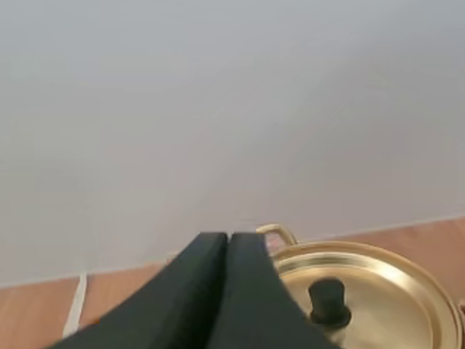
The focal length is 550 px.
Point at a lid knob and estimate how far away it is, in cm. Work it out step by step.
Pixel: (329, 314)
Edges: (328, 278), (331, 328)
Span in the image = sqrt((331 - 328)**2 + (328 - 278)**2) = 50 px
Physical span ~ 2.9 cm
Depth = focal length * physical span / span in the image = 550 * 2.9 / 50 = 31.9 cm
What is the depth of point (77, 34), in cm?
46.3
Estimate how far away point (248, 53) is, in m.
0.489
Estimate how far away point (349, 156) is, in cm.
54.3
